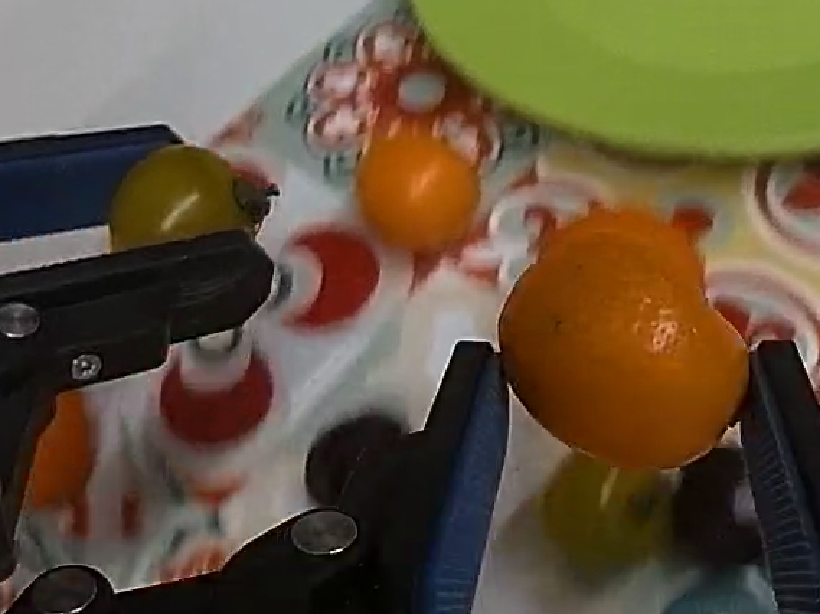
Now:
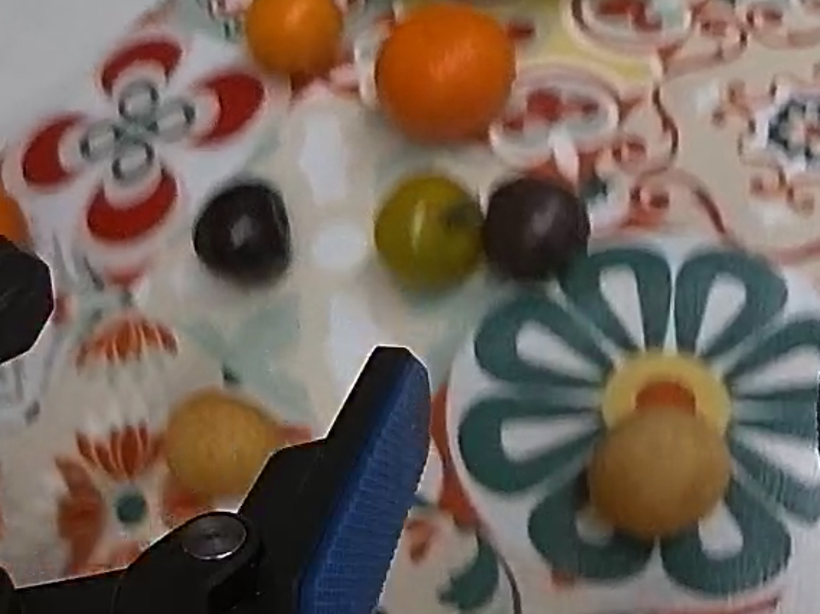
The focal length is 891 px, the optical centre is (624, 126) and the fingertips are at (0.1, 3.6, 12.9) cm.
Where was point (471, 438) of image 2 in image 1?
out of view
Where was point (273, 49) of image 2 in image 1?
[393, 218]
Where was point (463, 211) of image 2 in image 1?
[654, 491]
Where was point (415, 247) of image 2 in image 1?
[595, 531]
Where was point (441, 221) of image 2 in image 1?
[629, 504]
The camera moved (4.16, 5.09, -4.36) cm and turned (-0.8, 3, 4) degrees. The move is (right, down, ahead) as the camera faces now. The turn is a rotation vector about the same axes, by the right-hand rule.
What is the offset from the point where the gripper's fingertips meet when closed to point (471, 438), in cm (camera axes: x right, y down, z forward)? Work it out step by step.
Match in image 1: out of view, so can't triangulate
Depth by eye ≈ 19.4 cm
Right of the camera ≈ -3.5 cm
Down from the camera ≈ 7.2 cm
From the fingertips = (right, down, depth) - fingertips = (-3.5, 7.2, 19.4) - (0.1, 3.6, 12.9) = (-3.6, 3.6, 6.5) cm
Between the fingers? no
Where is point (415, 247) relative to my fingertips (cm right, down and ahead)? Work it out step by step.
Match in image 1: (595, 531)
Lens distortion: too large to triangulate
Depth by eye ≈ 20.8 cm
Right of the camera = (x - centre x) · depth / focal length = (415 - 624) · 20.8 / 891 = -4.9 cm
Down from the camera = (y - centre y) · depth / focal length = (247 - 126) · 20.8 / 891 = 2.8 cm
From the fingertips = (right, down, depth) - fingertips = (-4.9, 2.8, 20.8) - (0.1, 3.6, 12.9) = (-5.0, -0.8, 7.9) cm
Between the fingers? no
